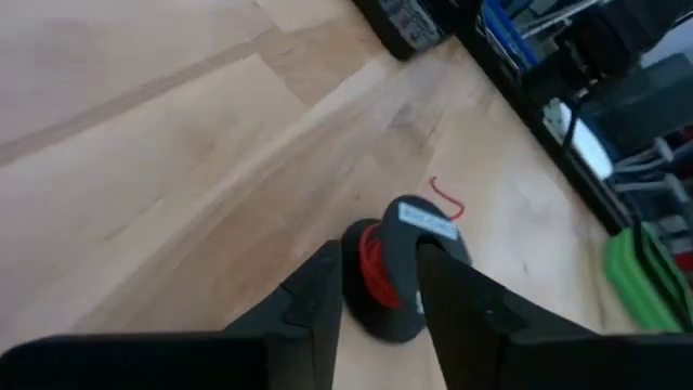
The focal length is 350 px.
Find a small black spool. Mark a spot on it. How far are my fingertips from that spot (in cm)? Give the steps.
Where the fingertips would meet: at (382, 256), depth: about 10.9 cm
Small black spool: at (395, 325), depth: about 17.5 cm
Forward = object depth - fingertip depth = 17.5 - 10.9 = 6.6 cm
Right of the fingertips: about 1.3 cm
Down from the fingertips: about 4.6 cm
Total distance = sqrt(forward^2 + right^2 + down^2) = sqrt(6.6^2 + 1.3^2 + 4.6^2) = 8.1 cm
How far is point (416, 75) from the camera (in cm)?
32.5
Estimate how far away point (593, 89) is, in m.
0.45
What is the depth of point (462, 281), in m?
0.08
